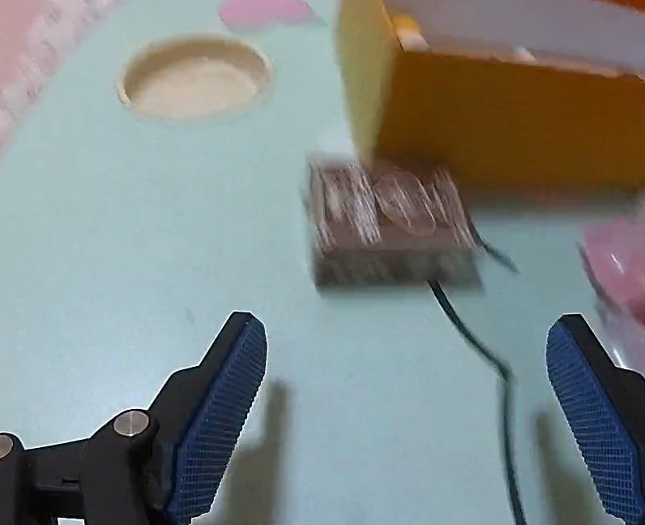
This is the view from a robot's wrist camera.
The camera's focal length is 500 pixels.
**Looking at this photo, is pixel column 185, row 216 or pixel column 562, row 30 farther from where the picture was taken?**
Pixel column 562, row 30.

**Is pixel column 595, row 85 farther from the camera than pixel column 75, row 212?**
No.

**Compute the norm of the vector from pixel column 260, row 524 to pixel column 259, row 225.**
103 millimeters.

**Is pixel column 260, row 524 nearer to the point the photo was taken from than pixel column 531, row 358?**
Yes.

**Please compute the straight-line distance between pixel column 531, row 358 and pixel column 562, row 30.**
219 millimeters.

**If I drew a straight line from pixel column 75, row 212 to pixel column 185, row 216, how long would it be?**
45 millimeters.

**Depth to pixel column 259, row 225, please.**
180 millimeters.

